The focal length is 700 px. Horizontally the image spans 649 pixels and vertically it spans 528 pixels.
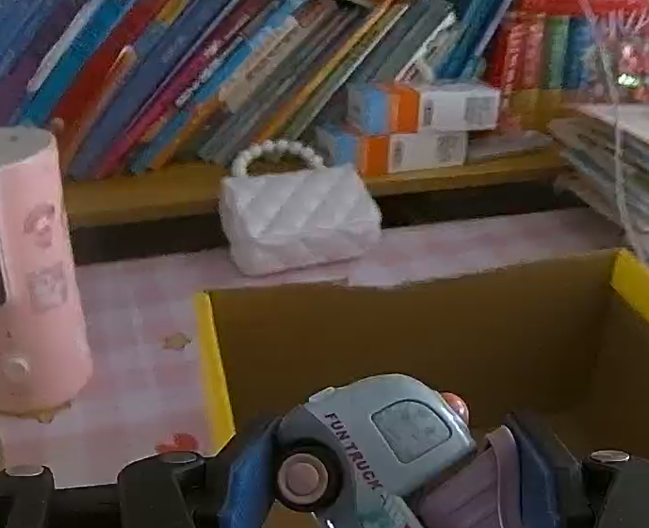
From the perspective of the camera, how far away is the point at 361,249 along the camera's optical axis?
1.950ft

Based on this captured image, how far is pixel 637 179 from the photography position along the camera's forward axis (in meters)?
0.571

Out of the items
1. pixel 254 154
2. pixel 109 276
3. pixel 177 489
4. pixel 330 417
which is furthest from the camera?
pixel 254 154

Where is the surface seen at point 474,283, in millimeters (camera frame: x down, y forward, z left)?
(10, 360, -78)

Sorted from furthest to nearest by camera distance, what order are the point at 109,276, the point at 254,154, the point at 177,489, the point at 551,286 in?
1. the point at 254,154
2. the point at 109,276
3. the point at 551,286
4. the point at 177,489

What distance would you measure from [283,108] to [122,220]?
189 mm

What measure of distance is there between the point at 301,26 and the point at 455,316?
1.280 feet

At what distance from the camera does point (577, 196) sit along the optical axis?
0.720 m

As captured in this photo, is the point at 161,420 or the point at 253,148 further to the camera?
the point at 253,148

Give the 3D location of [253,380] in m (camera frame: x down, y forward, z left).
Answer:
(0.060, 0.358, 0.037)

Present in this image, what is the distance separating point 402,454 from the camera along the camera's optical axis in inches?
5.10

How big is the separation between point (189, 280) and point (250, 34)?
237mm

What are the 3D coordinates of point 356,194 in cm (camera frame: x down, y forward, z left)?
(-5.9, 59.8, -2.7)

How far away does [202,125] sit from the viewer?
0.669 meters

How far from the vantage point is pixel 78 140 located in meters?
0.620

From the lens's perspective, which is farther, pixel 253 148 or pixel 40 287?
pixel 253 148

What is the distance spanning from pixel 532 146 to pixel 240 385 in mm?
516

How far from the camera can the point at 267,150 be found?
66.0 cm

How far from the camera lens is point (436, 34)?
69.0 centimetres

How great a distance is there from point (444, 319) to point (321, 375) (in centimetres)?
7.1

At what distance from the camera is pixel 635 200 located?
564 mm

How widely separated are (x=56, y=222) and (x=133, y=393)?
123 millimetres
